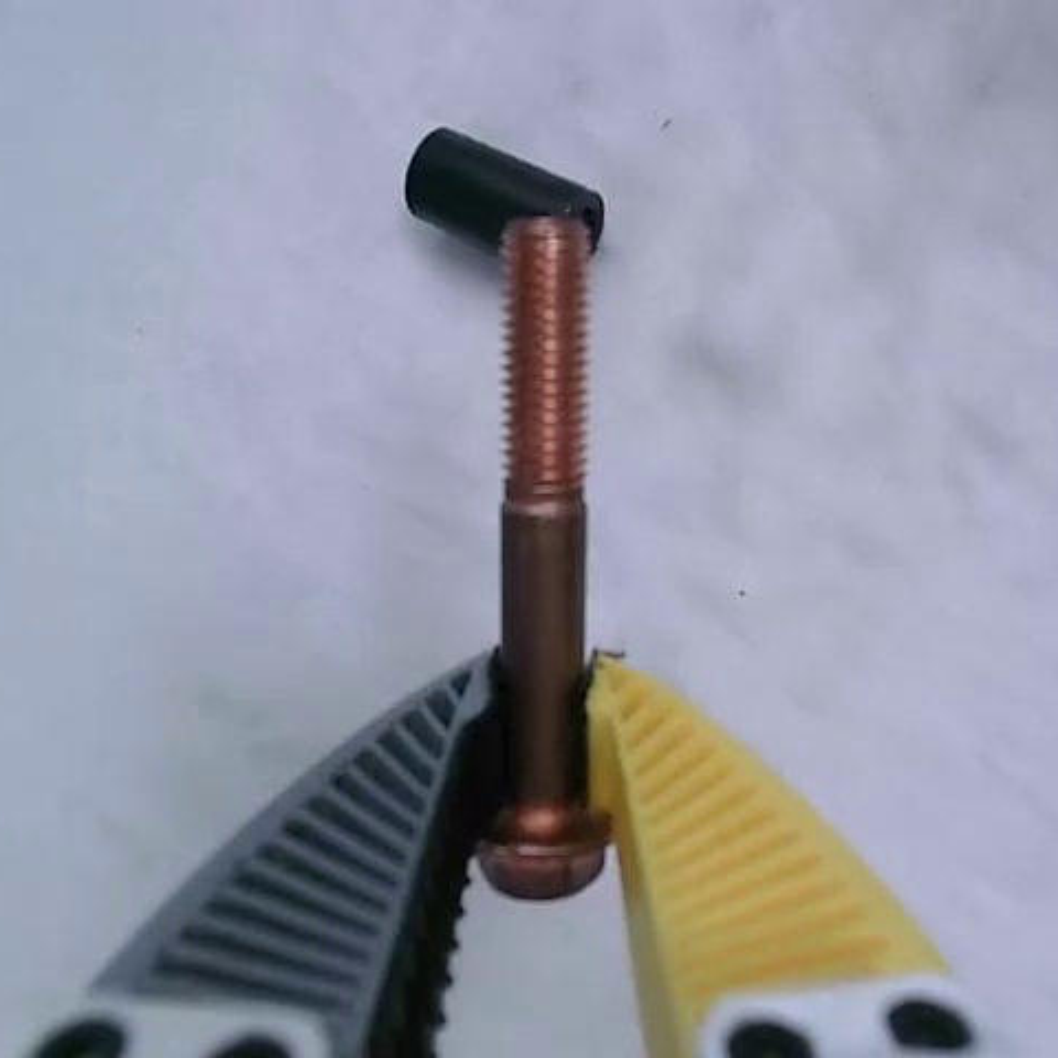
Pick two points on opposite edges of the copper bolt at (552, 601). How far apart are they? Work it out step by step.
Physical size: about 8.0 cm
Endpoints: (541, 898), (568, 218)
Size in the image = sqrt((568 - 541)^2 + (898 - 218)^2) = 681 px
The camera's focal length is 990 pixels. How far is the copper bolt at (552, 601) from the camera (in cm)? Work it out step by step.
Depth = focal length * physical size / size in the image = 990 * 8.0 / 681 = 11.6 cm
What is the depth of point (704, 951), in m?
0.09
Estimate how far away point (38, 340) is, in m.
0.24
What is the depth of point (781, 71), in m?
0.18
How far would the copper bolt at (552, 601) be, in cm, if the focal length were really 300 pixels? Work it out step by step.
Depth = focal length * physical size / size in the image = 300 * 8.0 / 681 = 3.5 cm
